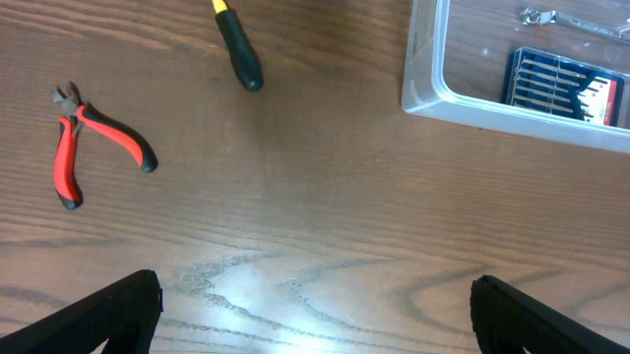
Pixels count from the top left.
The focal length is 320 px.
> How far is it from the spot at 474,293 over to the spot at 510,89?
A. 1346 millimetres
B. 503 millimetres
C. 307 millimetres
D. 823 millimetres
C
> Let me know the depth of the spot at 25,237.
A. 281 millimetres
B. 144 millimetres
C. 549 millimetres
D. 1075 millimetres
A
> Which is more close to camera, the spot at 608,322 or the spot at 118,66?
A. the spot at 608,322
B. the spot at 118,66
B
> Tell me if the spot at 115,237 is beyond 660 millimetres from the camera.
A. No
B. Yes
A
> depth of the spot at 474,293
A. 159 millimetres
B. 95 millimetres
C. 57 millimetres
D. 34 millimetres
B
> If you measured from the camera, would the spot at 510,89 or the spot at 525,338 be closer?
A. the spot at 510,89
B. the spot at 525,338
B
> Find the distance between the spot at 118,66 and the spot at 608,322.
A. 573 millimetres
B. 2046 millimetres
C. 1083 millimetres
A
